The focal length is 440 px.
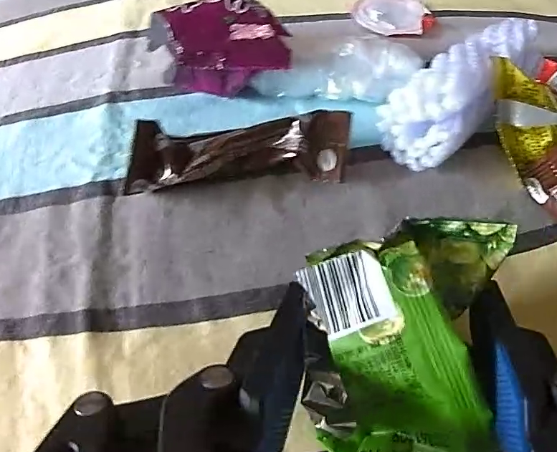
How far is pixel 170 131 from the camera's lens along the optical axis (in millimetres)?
174

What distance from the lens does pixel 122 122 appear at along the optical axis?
178 millimetres

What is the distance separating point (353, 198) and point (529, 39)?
11.5cm

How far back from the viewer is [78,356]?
0.124 meters

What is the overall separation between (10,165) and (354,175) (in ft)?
0.484

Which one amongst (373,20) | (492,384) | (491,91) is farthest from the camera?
(373,20)

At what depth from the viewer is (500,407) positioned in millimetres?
79

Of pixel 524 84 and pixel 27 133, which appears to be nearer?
pixel 524 84

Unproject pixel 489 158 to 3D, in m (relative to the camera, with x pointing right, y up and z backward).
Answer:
(0.086, 0.027, -0.164)

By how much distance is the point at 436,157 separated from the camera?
15.0 cm

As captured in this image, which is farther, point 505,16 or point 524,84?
point 505,16

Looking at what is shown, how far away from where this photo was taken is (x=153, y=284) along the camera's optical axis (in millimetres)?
138

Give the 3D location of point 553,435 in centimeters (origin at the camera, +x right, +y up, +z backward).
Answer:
(4.4, -3.8, -5.9)

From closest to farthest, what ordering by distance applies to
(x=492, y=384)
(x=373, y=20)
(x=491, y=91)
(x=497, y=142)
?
(x=492, y=384) → (x=491, y=91) → (x=497, y=142) → (x=373, y=20)

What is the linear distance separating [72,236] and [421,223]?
0.118 meters

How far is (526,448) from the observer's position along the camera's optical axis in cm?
6.1

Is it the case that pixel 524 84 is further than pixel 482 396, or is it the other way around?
pixel 524 84

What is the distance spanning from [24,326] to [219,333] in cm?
6.9

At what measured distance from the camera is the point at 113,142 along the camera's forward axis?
171mm

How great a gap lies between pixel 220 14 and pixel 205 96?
0.137ft

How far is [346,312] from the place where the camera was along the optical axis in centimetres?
9.6

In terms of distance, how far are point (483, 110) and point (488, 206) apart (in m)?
0.036

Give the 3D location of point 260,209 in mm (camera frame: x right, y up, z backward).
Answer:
(-6, 6, -153)
